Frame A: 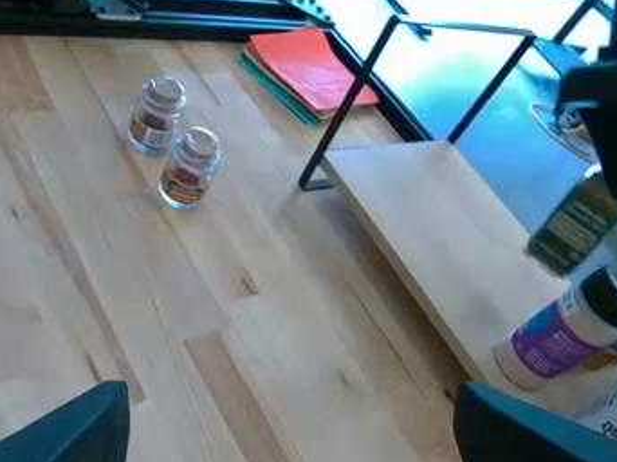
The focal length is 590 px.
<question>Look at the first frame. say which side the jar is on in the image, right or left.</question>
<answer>Left</answer>
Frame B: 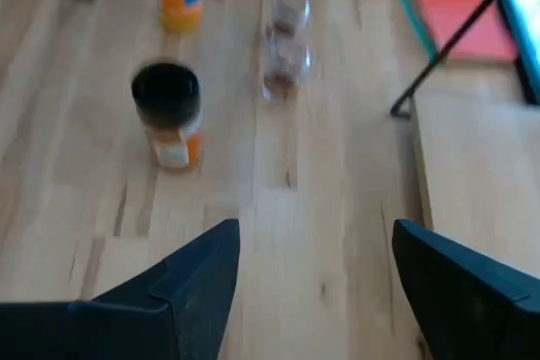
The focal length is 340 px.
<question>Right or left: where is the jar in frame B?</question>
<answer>Left</answer>
